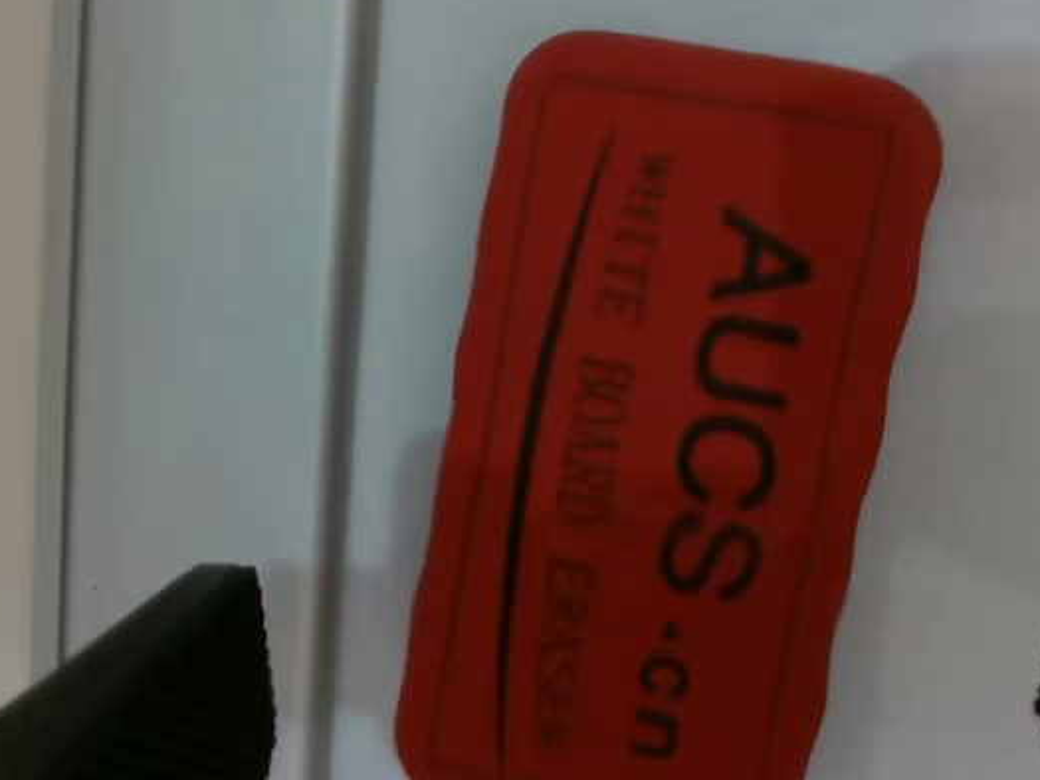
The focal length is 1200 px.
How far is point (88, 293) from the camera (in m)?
0.172
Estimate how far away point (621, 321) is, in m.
0.145
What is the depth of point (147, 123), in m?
0.169
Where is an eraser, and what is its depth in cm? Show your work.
Position in the image: (674, 426)
Edge pixels: (454, 391), (873, 470)
Span in the image = √((873 − 454)² + (470 − 391)²) = 426 px
Actual span ≈ 5.2 cm
Distance from the camera = focal length × actual span ÷ span in the image = 1200 × 5.2 ÷ 426 = 14.6 cm
